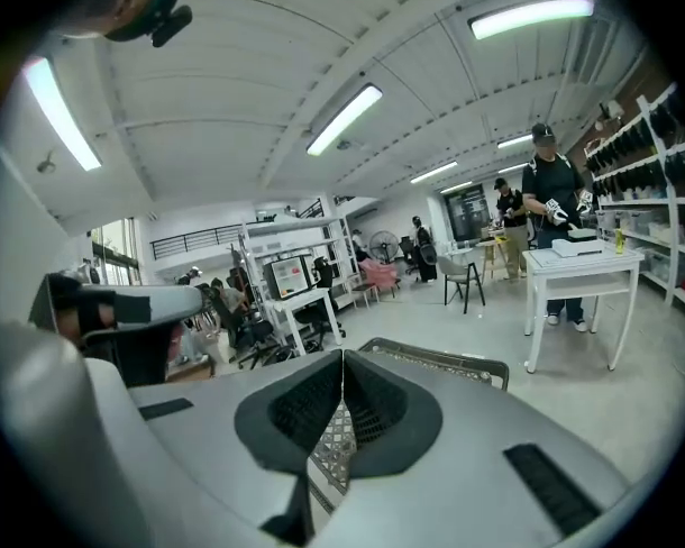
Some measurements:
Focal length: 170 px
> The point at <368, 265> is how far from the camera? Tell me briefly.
From where the picture was taken, the point at <368, 265> is about 3564mm away.
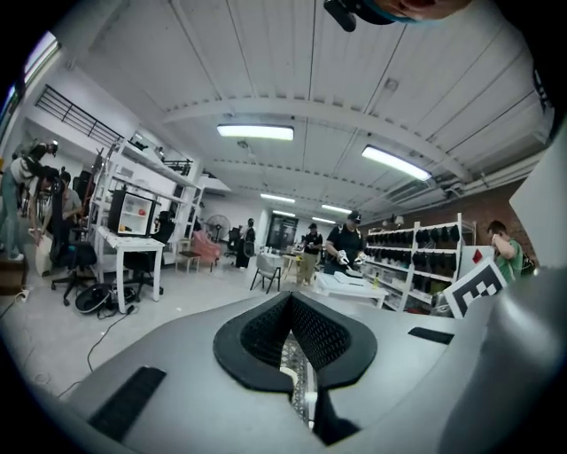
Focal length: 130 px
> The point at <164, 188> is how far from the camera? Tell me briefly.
From where the picture was taken, the point at <164, 188> is about 4036mm away.
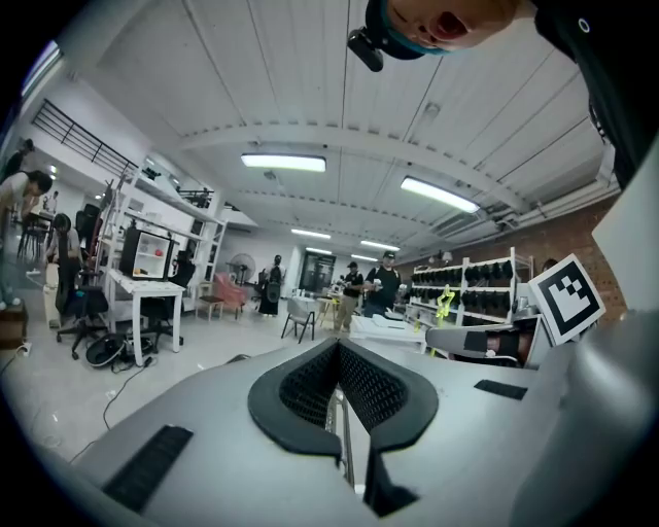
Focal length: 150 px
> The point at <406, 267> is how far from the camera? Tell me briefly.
From where the picture was taken, the point at <406, 267> is about 5354mm away.
